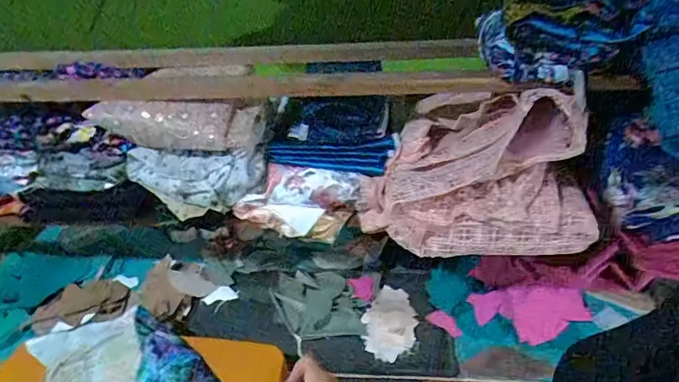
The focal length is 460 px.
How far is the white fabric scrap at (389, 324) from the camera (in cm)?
87.7
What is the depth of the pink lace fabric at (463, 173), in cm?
68.0
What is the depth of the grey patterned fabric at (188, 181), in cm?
73.4
